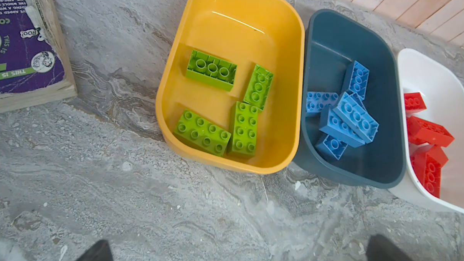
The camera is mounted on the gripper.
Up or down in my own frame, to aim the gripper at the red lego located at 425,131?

Down

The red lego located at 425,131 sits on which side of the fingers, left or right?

Right

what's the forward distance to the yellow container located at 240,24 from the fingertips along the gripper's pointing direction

14.1 in

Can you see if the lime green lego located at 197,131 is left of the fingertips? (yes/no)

Yes

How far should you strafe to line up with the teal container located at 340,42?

Right by 7.2 in

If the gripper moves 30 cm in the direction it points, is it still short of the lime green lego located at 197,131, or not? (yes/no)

No

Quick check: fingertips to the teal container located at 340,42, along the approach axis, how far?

15.2 in

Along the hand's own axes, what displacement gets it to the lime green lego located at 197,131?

Left by 1.8 in, down by 2.9 in, forward by 7.6 in

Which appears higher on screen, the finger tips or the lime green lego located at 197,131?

The lime green lego located at 197,131

